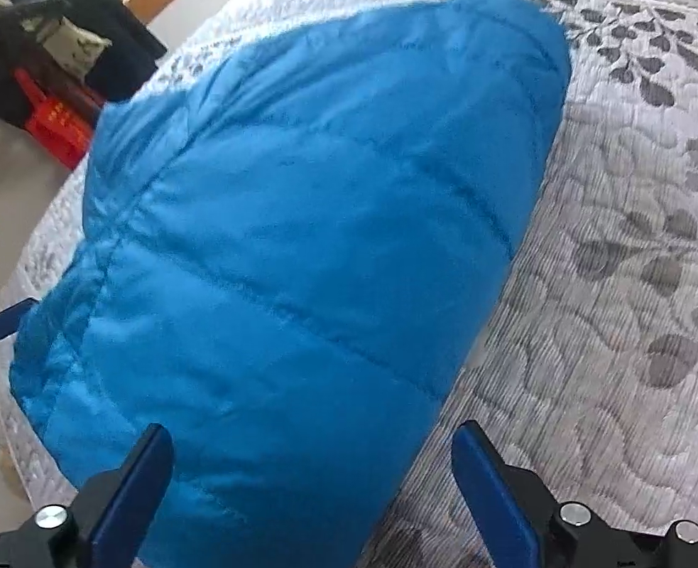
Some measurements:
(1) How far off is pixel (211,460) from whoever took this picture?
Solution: The depth is 13.0 cm.
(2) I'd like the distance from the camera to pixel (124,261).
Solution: Roughly 18.0 cm from the viewpoint.
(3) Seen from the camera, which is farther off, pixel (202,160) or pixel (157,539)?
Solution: The farther one is pixel (202,160).
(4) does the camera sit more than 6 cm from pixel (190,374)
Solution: yes
